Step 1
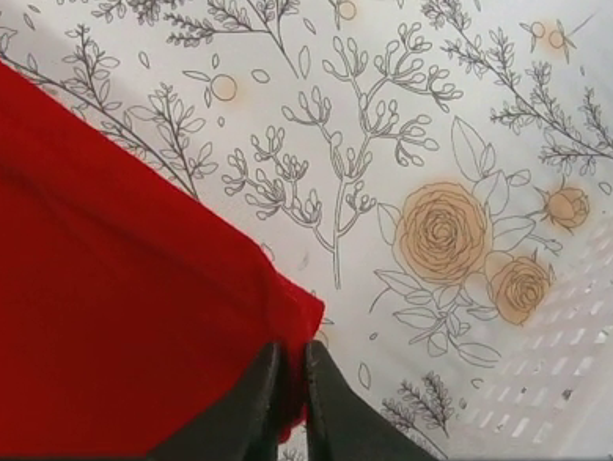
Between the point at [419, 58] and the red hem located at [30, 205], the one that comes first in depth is the red hem located at [30, 205].
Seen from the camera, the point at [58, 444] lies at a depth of 7.6 in.
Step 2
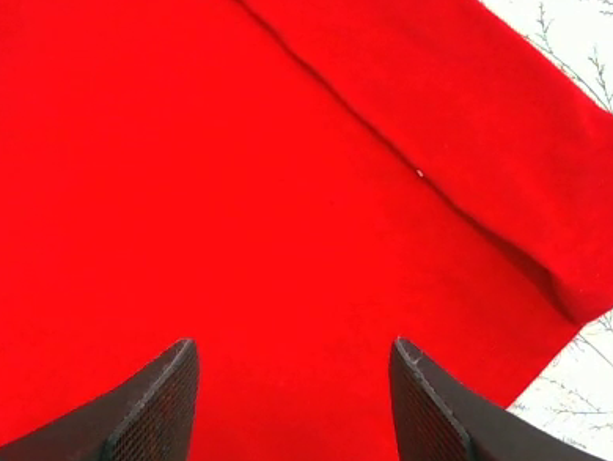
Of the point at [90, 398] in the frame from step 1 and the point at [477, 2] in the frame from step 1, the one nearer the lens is the point at [90, 398] in the frame from step 1.
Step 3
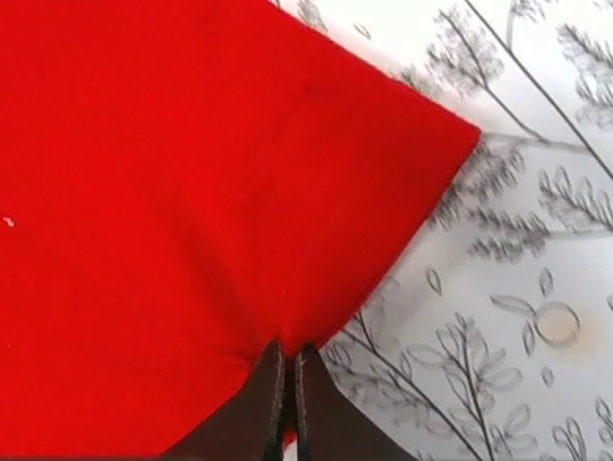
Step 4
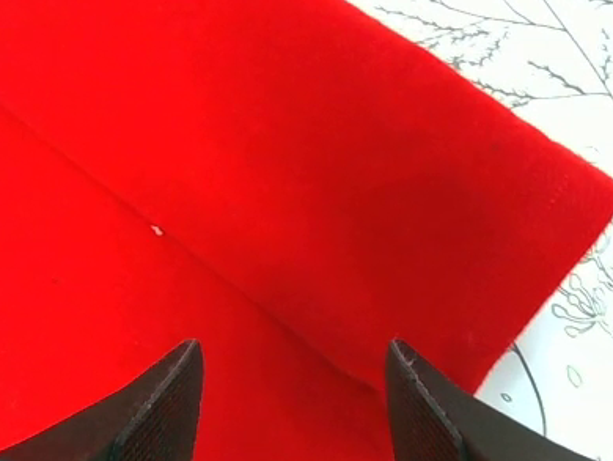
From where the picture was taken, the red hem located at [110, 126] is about 7.3 in away.
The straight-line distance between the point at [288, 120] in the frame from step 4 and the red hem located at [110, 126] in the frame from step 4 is 2.1 in.
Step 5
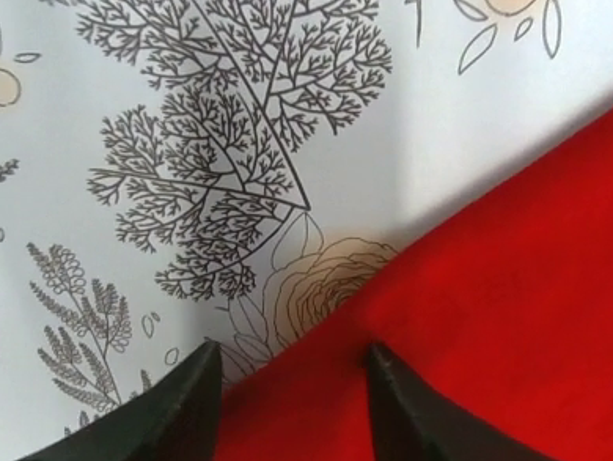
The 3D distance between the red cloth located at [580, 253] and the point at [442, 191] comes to 1.4 in.
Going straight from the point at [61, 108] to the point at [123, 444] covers 3.0 in.
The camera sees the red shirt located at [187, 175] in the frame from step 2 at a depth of 11.4 in.
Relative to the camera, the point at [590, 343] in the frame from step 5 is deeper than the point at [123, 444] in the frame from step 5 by 2.6 in.
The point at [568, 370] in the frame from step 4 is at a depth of 6.8 in.
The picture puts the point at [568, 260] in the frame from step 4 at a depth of 6.6 in.
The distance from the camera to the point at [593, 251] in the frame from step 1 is 9.8 in.
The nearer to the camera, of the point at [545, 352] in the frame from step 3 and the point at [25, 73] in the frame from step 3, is the point at [545, 352] in the frame from step 3.
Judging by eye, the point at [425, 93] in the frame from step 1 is 9.3 in from the camera.
